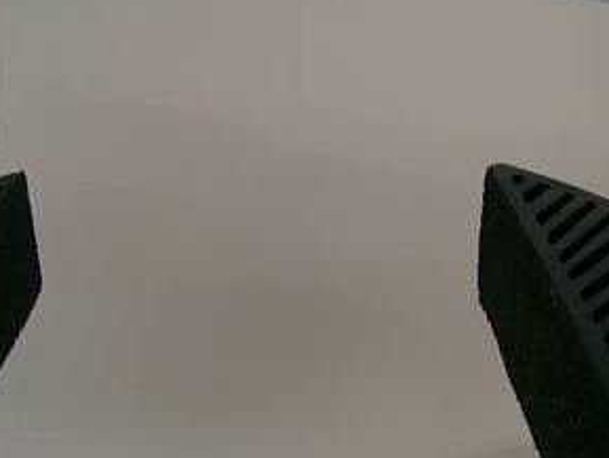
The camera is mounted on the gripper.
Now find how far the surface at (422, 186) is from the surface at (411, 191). Approximately 0.7 centimetres
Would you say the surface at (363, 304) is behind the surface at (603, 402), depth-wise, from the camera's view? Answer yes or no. Yes
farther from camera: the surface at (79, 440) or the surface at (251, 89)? The surface at (251, 89)
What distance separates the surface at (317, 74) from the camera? Approximately 42.2 centimetres
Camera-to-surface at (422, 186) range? Approximately 40.3 centimetres
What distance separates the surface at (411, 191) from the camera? Approximately 40.0 centimetres
